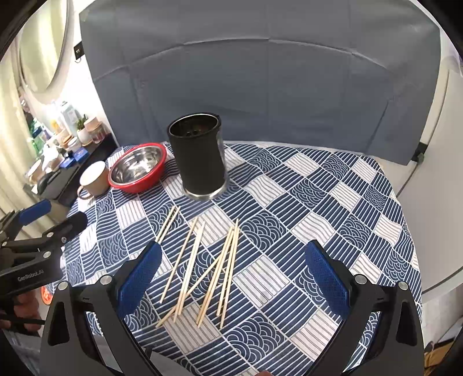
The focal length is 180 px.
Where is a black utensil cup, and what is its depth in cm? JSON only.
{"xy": [195, 137], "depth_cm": 29.2}
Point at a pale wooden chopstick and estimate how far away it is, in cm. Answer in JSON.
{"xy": [195, 221], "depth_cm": 36.3}
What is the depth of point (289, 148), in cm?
50.4
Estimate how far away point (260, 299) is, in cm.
25.4
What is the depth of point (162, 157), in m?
0.425
